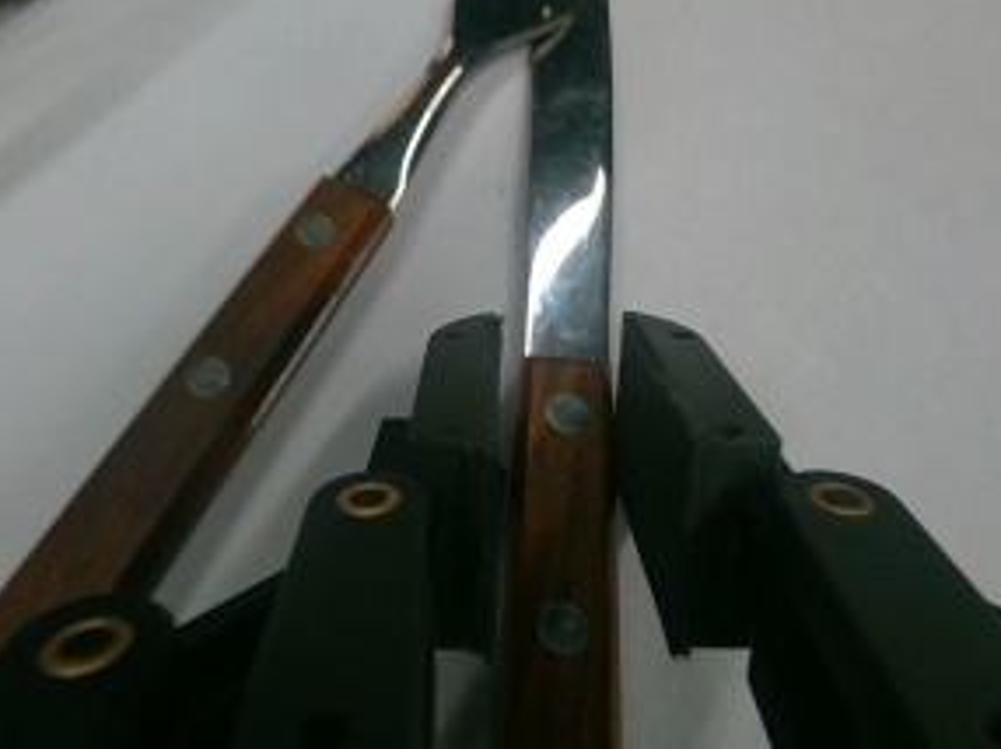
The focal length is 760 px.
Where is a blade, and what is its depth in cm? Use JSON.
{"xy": [575, 68], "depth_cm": 13.9}
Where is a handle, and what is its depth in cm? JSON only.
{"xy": [110, 544], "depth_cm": 7.8}
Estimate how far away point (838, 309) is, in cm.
12.4
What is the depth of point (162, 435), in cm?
8.5
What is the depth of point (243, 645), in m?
0.062
